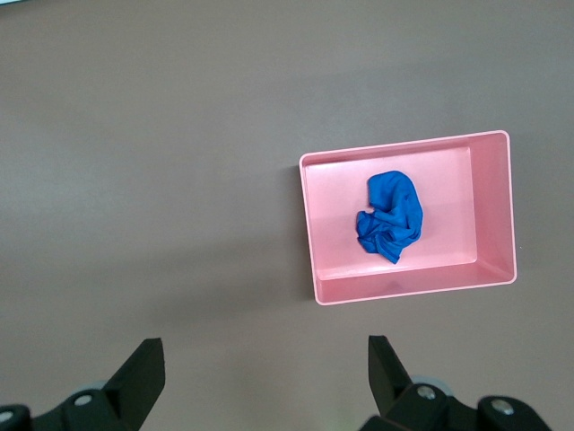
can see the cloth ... YES
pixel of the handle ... Can't see any handle
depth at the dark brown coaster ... Not visible
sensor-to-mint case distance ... Not in view
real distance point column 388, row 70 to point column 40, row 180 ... 66.7 centimeters
